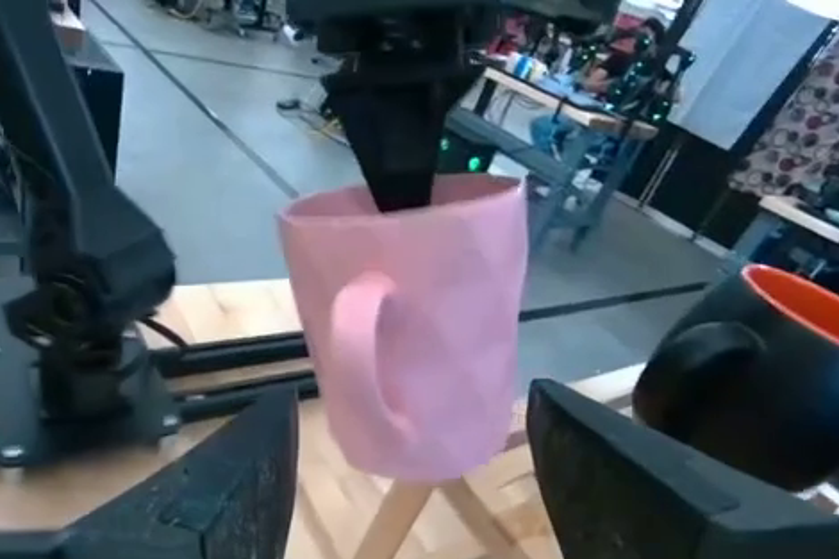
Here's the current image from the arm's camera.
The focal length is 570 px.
### Is the gripper located right or left of the round black ceramic mug in the camera view?
left

### Tell me the move, in the camera's own directions (left/right, up/down, forward/back), that brings the round black ceramic mug at (777, 375) to where the handle at (706, 356) is.
left by 1.3 inches, up by 0.4 inches, forward by 0.2 inches

